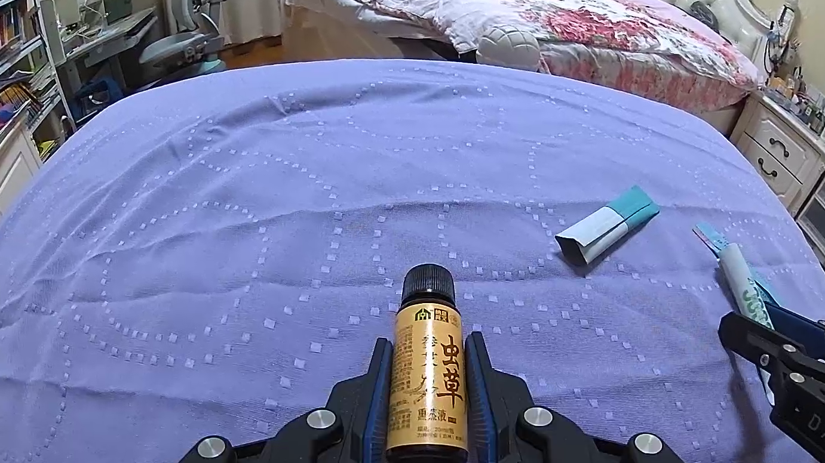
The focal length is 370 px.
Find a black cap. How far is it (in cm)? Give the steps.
Pixel: (428, 281)
Endpoints: (404, 283), (453, 285)
Size in pixels = sqrt((453 - 404)**2 + (285 - 283)**2) = 49 px
Physical size ~ 1.8 cm
Distance from the camera = focal length * physical size / size in pixels = 370 * 1.8 / 49 = 13.6 cm
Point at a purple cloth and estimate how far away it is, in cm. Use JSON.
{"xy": [208, 259], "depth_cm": 14.8}
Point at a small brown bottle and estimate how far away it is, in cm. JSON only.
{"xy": [428, 383], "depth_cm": 10.0}
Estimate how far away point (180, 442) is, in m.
0.094
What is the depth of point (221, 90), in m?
0.272
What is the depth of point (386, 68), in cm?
29.8
